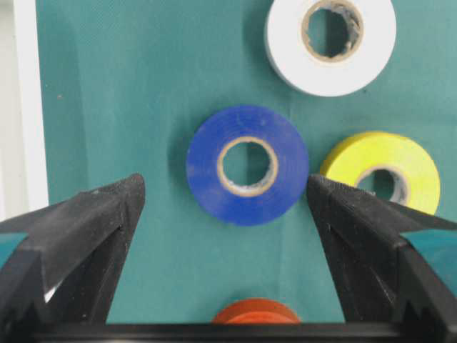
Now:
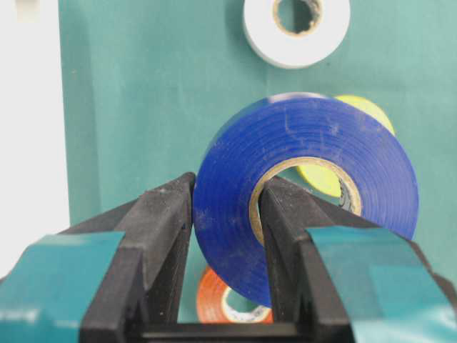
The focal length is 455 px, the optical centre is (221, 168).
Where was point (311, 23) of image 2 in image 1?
[348, 44]
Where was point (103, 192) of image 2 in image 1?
hidden
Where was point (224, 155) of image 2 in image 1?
moved
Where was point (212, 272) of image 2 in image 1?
hidden
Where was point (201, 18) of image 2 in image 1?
[214, 33]
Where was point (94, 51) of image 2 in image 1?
[84, 70]
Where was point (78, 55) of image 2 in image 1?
[65, 75]
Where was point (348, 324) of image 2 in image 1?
on the gripper
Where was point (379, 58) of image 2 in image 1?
[426, 84]
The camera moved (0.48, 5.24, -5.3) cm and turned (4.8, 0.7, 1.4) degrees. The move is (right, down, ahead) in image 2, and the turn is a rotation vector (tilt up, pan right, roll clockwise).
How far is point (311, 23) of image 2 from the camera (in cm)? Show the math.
Match in image 1: (348, 44)
Lens distortion: small
Corrected for the turn = (348, 44) rotated by (-4.8, -0.7, -1.4) degrees = (337, 82)
Shift in y = 82 − 23 = 59 px
Pixels from centre = 82 − 168 = -86 px
Depth = (focal length × move down − pixels from centre × move ahead) / shift = (455 × 5.24 − (-86) × (-5.3)) / 59 = (2384.2 − 455.8) / 59 = 1928.4 / 59 = 32.7 cm
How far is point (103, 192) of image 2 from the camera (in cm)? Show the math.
Match in image 1: hidden, so can't triangulate
Estimated depth ≈ 34.5 cm
